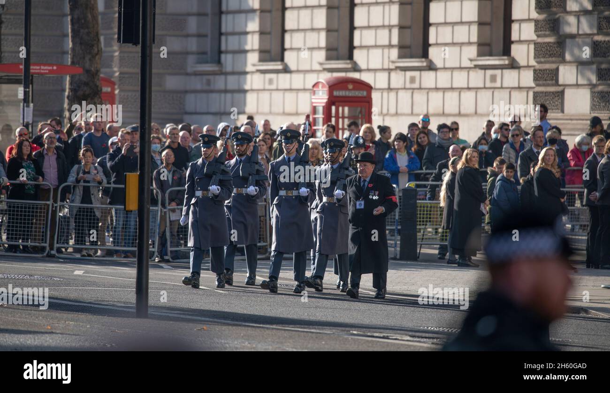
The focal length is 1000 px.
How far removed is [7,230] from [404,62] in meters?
13.1

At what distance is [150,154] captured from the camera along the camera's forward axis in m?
9.09

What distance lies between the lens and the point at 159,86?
32.2 metres

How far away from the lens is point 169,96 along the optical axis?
32188mm

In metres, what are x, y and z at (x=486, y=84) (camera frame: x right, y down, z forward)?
(4.43, -2.72, 24.25)

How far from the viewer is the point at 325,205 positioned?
12555 millimetres

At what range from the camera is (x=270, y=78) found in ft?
98.6

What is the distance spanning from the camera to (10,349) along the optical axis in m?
7.71

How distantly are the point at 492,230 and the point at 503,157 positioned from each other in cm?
1433

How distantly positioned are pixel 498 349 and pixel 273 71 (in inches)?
1060

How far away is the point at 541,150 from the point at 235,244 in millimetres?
6212

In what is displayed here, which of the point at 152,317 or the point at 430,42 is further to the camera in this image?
the point at 430,42

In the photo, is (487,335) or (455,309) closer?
(487,335)

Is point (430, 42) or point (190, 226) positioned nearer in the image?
point (190, 226)

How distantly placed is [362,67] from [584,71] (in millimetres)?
7432

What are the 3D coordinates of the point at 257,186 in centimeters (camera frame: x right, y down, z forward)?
(-62, -13, 1288)

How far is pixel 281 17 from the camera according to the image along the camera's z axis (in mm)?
30172

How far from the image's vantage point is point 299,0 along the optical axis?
1156 inches

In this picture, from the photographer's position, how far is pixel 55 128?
795 inches

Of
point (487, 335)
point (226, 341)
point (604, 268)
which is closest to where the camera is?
point (487, 335)

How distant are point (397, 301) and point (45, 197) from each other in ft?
22.6

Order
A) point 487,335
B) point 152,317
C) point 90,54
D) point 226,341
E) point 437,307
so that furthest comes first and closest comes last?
point 90,54 > point 437,307 > point 152,317 > point 226,341 > point 487,335

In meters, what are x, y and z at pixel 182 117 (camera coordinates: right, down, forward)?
(-3.98, -2.56, 32.28)
